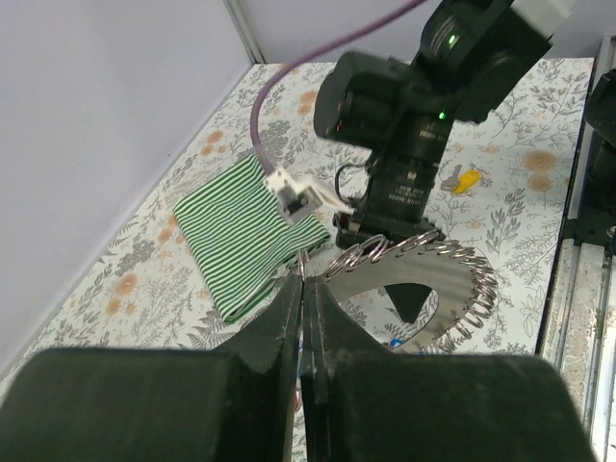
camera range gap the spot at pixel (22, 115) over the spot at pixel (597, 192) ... 4.9 inches
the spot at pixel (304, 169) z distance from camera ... 25.8 inches
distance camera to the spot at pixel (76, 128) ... 25.4 inches
